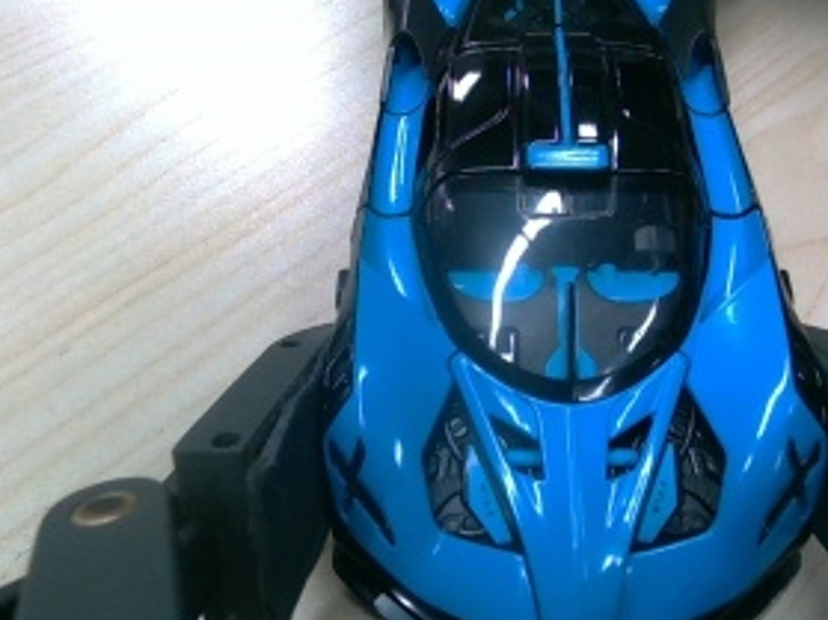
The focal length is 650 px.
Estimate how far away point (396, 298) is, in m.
0.079
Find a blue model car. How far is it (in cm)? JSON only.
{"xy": [574, 437], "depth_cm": 7.2}
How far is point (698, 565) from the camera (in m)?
0.070
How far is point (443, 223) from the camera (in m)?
0.081
